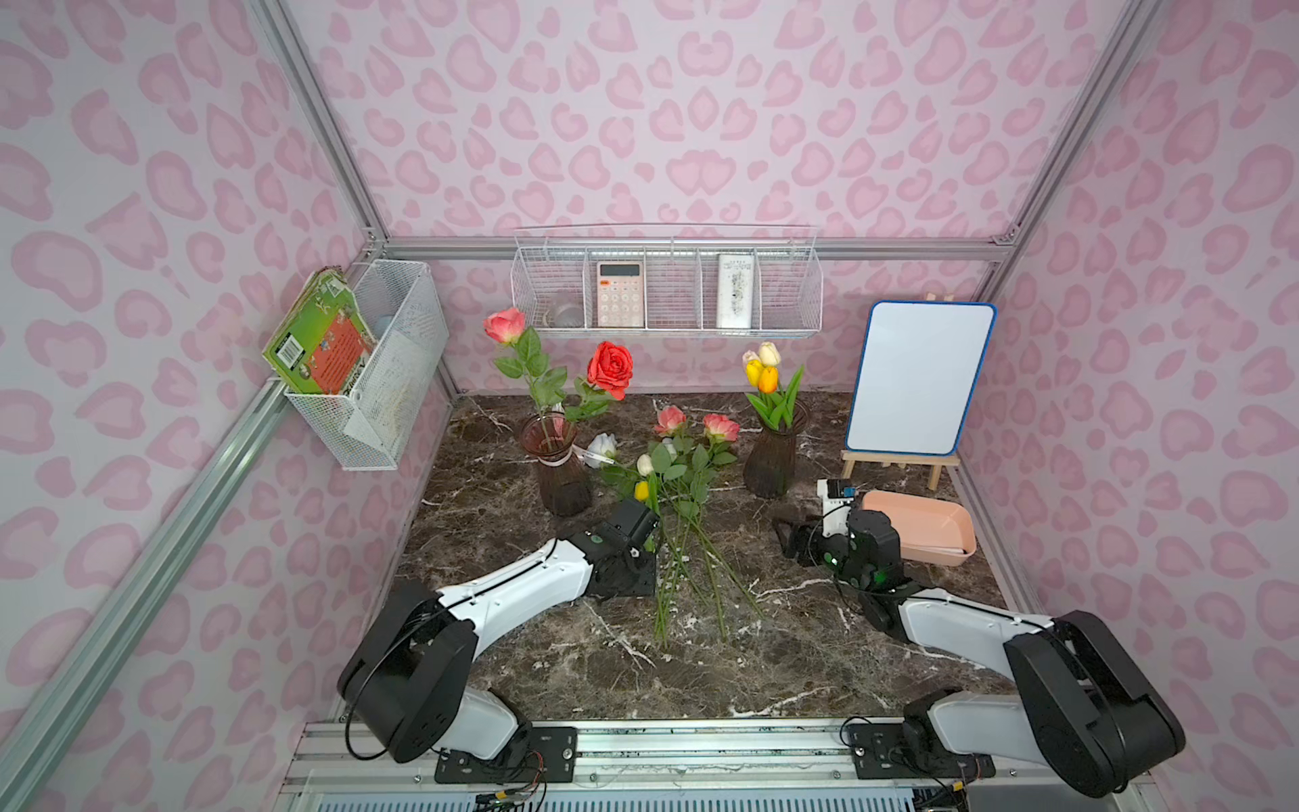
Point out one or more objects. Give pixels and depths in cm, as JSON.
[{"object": "red rose", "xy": [610, 366], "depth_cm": 73.8}, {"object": "pink calculator", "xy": [622, 286], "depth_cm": 95.4}, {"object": "small glass bowl", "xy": [563, 316], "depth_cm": 94.0}, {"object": "small whiteboard on easel", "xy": [911, 403], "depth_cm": 96.1}, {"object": "white mesh side basket", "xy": [369, 428], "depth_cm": 74.0}, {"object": "white tag on vase", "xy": [597, 450], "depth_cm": 104.9}]
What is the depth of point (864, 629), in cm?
86.7
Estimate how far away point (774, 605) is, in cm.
89.7
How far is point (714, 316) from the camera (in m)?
0.954
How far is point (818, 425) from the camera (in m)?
1.168
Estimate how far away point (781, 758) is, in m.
0.756
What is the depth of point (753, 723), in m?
0.782
